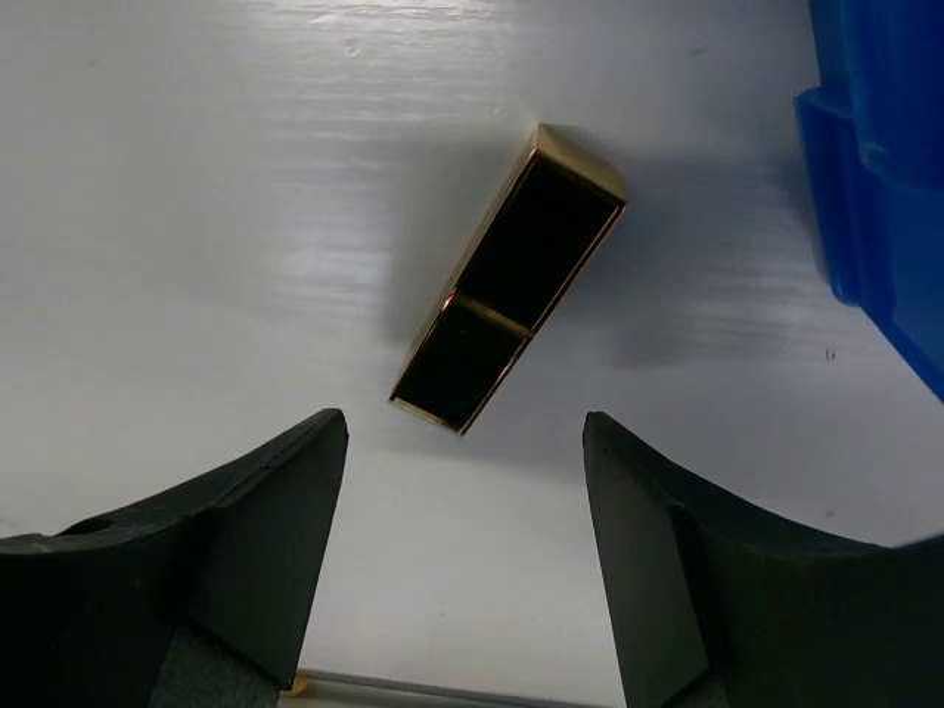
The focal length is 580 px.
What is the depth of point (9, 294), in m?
0.173
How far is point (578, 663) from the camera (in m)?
0.244
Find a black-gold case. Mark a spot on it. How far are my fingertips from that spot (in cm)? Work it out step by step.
Where the fingertips would meet: pixel (462, 424), depth ≈ 14.9 cm
Black-gold case: pixel (509, 300), depth ≈ 13.2 cm
Forward = object depth − fingertip depth = 13.2 − 14.9 = -1.7 cm
Right of the fingertips ≈ 1.1 cm
Down from the fingertips ≈ -3.0 cm
Total distance = √(forward² + right² + down²) = √((-1.7)² + 1.1² + (-3.0)²) = 3.6 cm
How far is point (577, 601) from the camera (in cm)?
22.1
